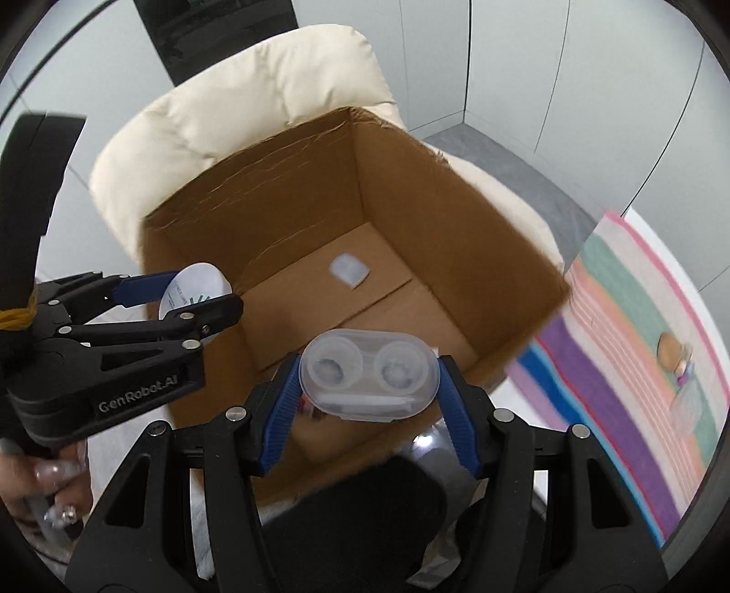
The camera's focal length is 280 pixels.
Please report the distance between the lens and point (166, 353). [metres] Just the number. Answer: 0.081
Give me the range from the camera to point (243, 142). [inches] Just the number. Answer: 14.6
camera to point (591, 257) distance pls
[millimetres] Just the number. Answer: 340
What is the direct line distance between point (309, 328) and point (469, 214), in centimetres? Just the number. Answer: 26.4
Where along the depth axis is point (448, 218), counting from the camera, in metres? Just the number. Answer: 0.255
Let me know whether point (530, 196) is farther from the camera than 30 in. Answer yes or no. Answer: yes
